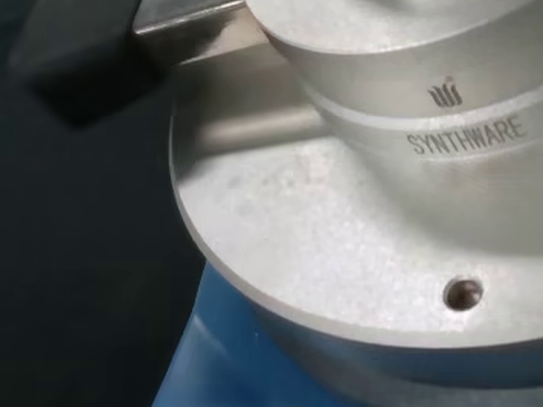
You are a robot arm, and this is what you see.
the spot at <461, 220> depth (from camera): 14.7 centimeters
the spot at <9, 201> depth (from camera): 37.7 centimeters
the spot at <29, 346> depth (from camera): 32.0 centimeters
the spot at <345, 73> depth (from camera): 14.7 centimeters
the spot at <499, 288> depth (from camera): 13.6 centimeters
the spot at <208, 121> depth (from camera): 19.2 centimeters
